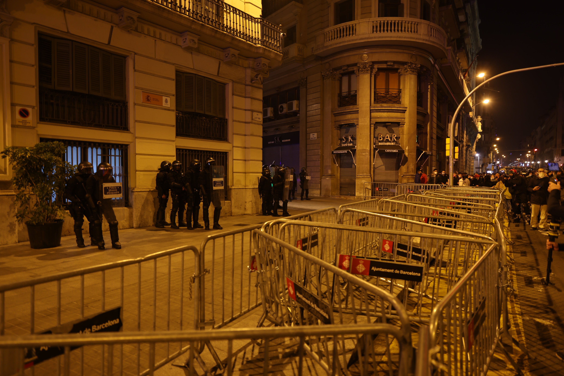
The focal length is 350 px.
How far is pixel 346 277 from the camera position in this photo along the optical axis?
2193 millimetres

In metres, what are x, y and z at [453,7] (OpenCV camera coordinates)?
(15.47, -16.20, 31.47)

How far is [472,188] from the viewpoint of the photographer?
40.1 feet

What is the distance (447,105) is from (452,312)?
36.1 m

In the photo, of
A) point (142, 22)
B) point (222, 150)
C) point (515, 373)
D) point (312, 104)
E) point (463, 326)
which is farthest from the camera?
point (312, 104)

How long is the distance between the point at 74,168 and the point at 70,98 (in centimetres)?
229

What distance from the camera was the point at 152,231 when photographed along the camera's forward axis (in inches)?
388

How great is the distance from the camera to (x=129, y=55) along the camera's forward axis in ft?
34.5

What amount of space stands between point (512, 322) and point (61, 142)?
31.8ft

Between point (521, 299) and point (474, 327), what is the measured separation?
352 cm

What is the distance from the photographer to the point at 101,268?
2598mm

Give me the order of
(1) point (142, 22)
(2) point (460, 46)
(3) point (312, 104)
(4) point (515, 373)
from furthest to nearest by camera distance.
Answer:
(2) point (460, 46) > (3) point (312, 104) > (1) point (142, 22) > (4) point (515, 373)

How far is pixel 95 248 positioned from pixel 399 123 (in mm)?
20878

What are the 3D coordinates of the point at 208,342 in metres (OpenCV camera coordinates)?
(-0.64, 1.34, 3.04)

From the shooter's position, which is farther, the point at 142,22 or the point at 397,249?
the point at 142,22

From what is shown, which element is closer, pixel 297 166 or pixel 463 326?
pixel 463 326

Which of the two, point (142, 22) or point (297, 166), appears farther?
point (297, 166)

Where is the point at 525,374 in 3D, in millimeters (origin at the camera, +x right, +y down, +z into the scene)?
(2256, 1731, 3238)

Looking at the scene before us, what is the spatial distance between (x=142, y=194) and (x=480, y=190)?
1006cm

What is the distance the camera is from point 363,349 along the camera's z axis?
10.5 feet

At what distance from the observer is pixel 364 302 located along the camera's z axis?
443 centimetres

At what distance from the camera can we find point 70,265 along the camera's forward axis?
6297mm

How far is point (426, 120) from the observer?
25875mm
